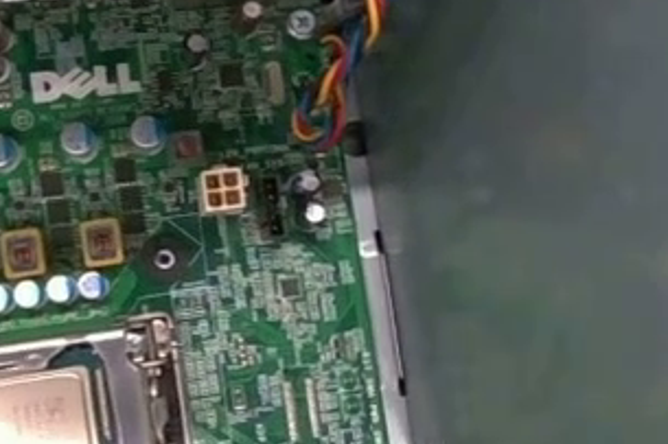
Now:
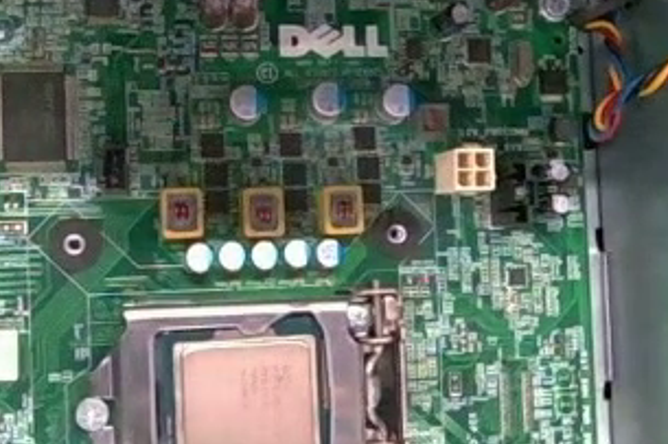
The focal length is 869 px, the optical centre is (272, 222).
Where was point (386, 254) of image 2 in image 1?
[156, 280]
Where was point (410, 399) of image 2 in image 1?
[194, 416]
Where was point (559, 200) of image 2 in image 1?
[313, 209]
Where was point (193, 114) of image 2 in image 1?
out of view
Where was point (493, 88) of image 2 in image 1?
[250, 109]
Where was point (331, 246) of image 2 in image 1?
[92, 278]
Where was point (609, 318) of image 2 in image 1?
[394, 317]
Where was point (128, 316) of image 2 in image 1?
out of view
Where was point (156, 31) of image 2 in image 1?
out of view
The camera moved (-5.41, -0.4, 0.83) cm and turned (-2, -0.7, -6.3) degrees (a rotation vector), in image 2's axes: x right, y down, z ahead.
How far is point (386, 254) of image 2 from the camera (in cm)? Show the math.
In image 1: (156, 280)
Lens distortion: small
With the camera's turn undone = (156, 280) rotated by (2, 0.7, 6.3) degrees = (163, 237)
Parallax in x = 163 − 386 = -223 px
Pixels from centre = 163 − 272 = -109 px
Depth = (focal length × move right − pixels from centre × move ahead) / parallax = (869 × (-5.41) − (-109) × 0.83) / (-223) = (-4701.29 − (-90.47)) / (-223) = -4610.82 / (-223) = 20.7 cm
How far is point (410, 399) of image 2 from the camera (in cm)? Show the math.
In image 1: (194, 416)
Lens distortion: small
With the camera's turn undone = (194, 416) rotated by (2, 0.7, 6.3) degrees = (186, 375)
Parallax in x = 186 − 410 = -224 px
Pixels from centre = 186 − 272 = -86 px
Depth = (focal length × move right − pixels from centre × move ahead) / parallax = (869 × (-5.41) − (-86) × 0.83) / (-224) = (-4701.29 − (-71.38)) / (-224) = -4629.91 / (-224) = 20.7 cm
